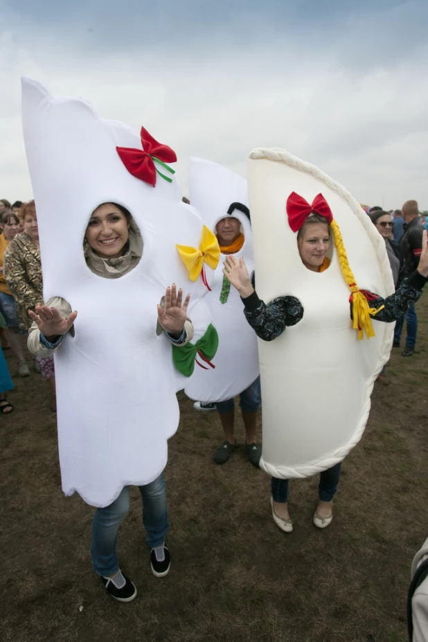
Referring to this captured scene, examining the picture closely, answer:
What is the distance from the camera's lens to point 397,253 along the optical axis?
4031 millimetres

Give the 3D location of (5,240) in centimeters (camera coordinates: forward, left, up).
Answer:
(438, 236, 91)

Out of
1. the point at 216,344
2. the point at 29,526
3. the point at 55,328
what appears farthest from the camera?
the point at 29,526

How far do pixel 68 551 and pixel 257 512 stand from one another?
1.07 meters

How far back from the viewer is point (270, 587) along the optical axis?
6.09 ft

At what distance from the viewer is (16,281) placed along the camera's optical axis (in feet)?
10.0

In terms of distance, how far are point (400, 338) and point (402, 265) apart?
4.20ft

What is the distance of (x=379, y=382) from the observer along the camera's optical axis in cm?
399

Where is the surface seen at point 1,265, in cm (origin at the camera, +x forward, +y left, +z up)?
(433, 239, 62)

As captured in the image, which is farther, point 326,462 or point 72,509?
point 72,509

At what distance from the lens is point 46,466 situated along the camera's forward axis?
280cm

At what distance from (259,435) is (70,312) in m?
2.10

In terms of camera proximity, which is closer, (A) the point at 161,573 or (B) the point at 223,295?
(A) the point at 161,573

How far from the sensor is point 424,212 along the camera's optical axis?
687 inches

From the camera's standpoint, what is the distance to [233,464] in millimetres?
2742

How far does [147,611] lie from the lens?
1760 mm

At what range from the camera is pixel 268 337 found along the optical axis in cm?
170

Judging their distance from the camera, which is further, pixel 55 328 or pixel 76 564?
pixel 76 564

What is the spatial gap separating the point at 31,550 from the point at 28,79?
7.40ft

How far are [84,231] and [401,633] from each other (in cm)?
210

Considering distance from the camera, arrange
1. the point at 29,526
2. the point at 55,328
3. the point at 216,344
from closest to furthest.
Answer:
the point at 55,328 < the point at 216,344 < the point at 29,526

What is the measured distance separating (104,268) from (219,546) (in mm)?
1607

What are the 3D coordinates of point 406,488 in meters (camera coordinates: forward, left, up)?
(2.49, -1.24, -1.08)
